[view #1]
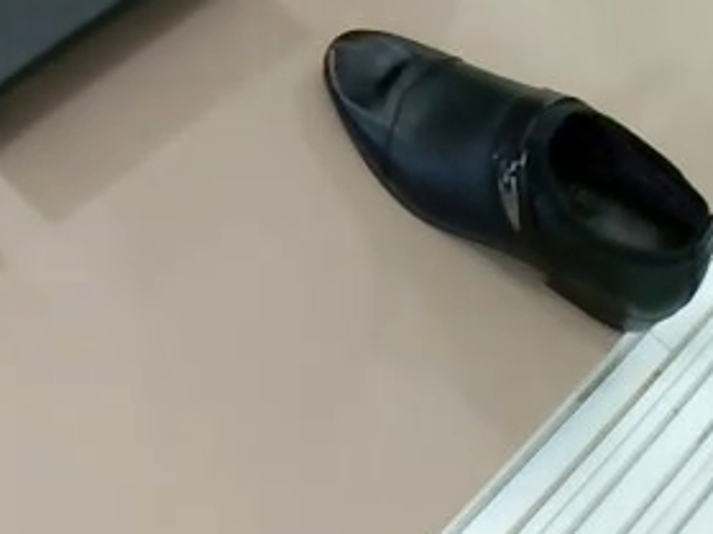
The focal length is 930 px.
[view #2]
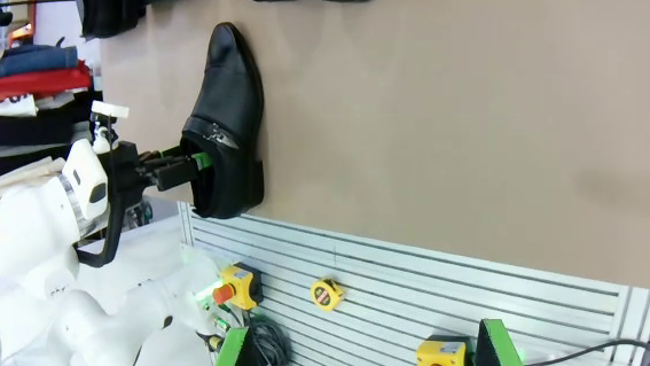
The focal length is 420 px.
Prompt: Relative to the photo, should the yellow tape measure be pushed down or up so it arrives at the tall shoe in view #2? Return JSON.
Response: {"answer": "up"}

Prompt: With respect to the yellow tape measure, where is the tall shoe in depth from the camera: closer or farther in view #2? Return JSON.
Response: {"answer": "closer"}

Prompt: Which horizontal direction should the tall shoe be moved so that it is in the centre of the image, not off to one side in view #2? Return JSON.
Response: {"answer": "right"}

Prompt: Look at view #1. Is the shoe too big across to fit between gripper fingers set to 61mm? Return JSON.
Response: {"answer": true}

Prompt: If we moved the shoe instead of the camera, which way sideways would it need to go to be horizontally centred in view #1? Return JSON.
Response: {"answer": "left"}

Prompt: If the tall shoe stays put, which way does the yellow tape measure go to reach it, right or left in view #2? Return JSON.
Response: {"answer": "left"}

